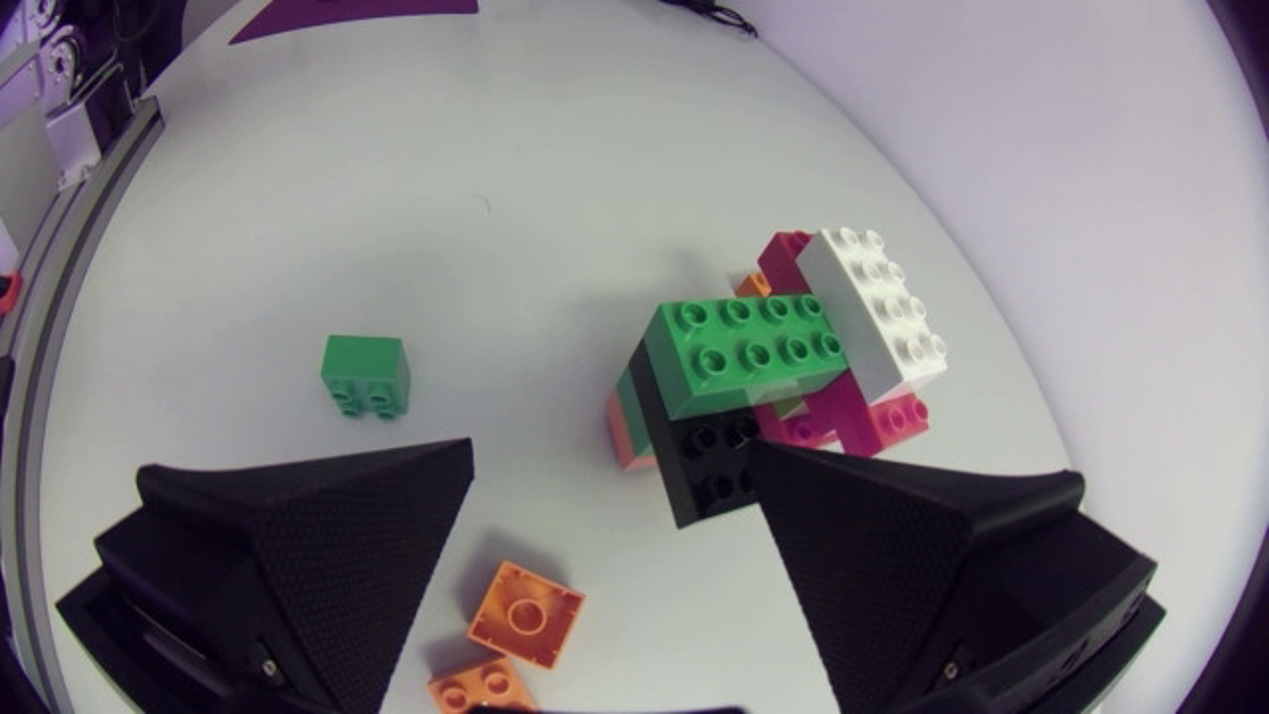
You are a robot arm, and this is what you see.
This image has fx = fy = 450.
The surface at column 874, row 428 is 3 inches above the table.
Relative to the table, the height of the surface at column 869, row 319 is 4 inches.
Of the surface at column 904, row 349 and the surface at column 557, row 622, the surface at column 904, row 349 is higher.
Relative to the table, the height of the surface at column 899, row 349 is 4 inches.
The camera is 7 inches above the table.
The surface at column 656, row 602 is 0 inches above the table.
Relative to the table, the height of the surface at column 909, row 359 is 4 inches.
